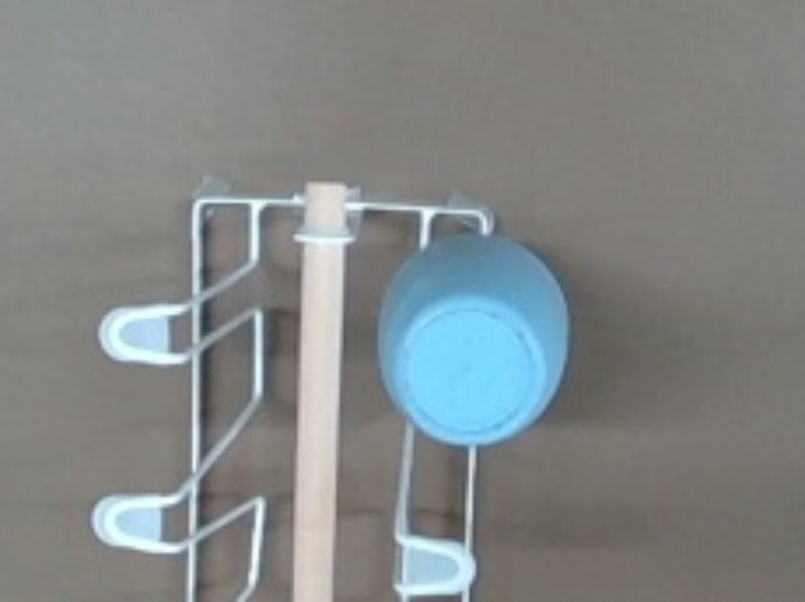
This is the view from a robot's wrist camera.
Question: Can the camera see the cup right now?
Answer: yes

